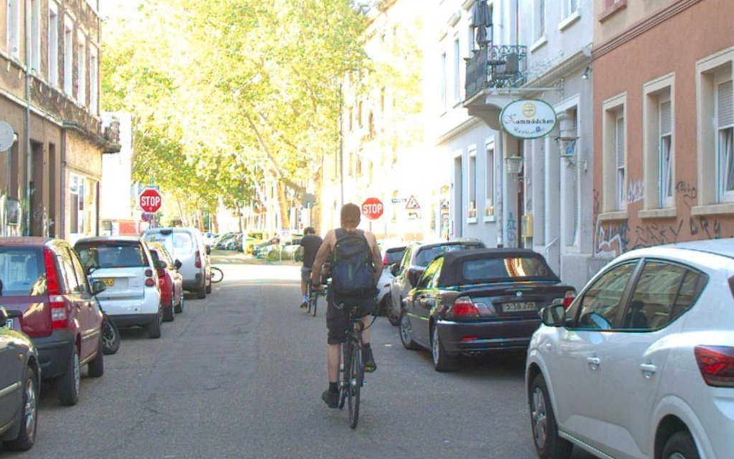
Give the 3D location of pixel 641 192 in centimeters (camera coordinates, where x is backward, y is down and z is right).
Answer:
(-1856, -57, 432)

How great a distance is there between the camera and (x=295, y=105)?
69.8 meters

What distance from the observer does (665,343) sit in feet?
20.5

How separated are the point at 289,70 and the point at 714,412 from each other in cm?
5763

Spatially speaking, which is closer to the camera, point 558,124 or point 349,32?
point 558,124

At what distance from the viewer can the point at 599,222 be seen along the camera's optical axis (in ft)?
68.8

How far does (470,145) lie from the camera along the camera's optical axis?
34.3 meters

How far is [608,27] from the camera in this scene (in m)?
20.3

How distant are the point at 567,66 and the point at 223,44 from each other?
4648 centimetres

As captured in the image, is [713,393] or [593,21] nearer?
[713,393]

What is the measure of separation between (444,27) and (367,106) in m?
39.1

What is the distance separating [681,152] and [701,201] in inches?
40.5

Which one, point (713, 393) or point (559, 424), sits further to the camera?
point (559, 424)

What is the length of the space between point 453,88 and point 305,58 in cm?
2710

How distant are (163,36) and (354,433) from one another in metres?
65.1

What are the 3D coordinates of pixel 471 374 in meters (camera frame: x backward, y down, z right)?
(-13.47, 1.59, 1.20)

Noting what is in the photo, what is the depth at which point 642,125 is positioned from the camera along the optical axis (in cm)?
1854

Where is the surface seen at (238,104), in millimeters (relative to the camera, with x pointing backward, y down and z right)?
(-65842, -6739, -7337)

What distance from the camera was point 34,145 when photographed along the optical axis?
30.6 metres

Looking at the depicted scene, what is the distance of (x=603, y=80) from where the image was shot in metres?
20.6

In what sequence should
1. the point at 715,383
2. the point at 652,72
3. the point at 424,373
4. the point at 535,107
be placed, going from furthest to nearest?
the point at 535,107 → the point at 652,72 → the point at 424,373 → the point at 715,383

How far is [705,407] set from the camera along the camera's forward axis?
18.5ft

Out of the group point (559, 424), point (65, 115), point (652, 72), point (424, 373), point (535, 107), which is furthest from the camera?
point (65, 115)
